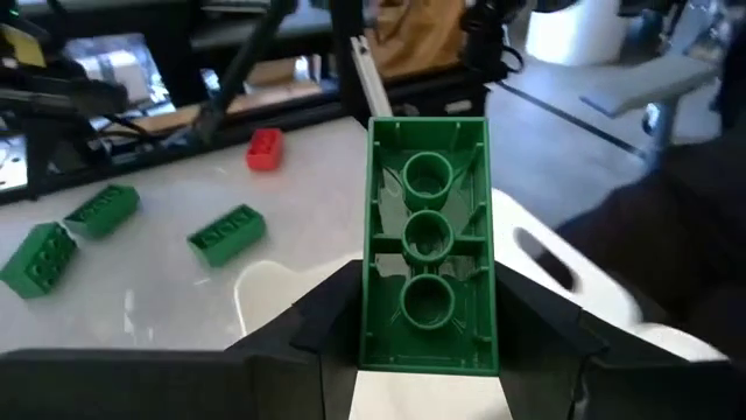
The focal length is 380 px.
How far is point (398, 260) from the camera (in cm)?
10.3
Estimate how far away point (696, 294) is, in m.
0.546
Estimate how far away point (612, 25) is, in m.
2.608
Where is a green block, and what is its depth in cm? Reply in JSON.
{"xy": [428, 328], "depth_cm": 8.7}
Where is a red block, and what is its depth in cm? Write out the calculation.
Location: (265, 146)
Opposite edges: (248, 149), (282, 149)
Apparent span = 282 − 248 = 34 px
Real span ≈ 4.3 cm
Depth = focal length × real span ÷ apparent span = 380 × 4.3 ÷ 34 = 48.1 cm
